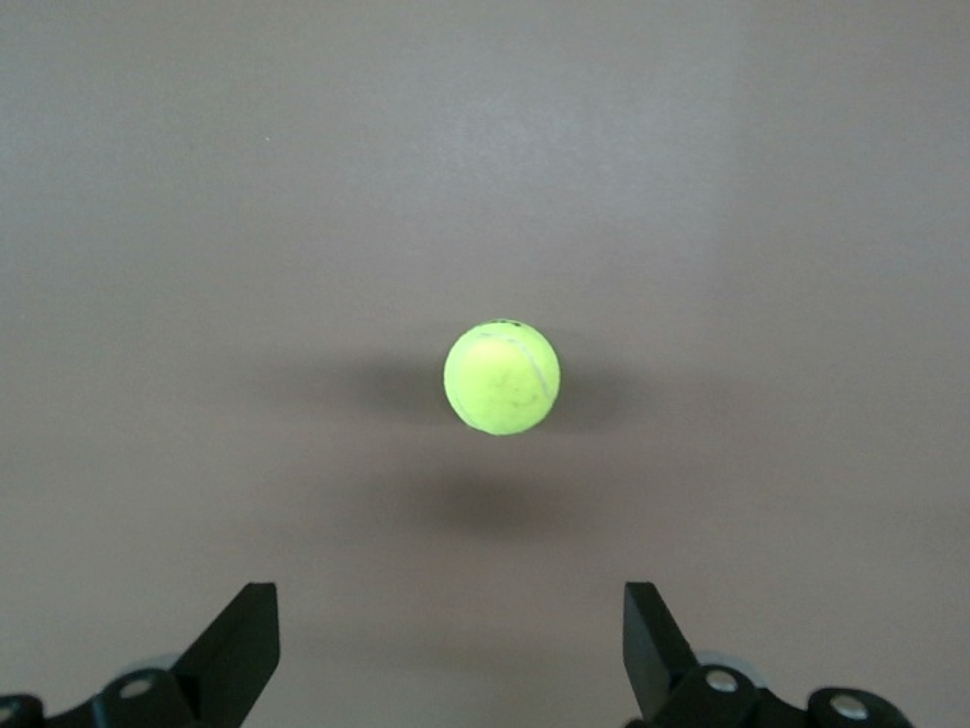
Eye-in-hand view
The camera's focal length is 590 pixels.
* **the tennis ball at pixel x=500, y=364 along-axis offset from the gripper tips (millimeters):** 153
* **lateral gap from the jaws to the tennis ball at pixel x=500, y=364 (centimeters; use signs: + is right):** 1.6
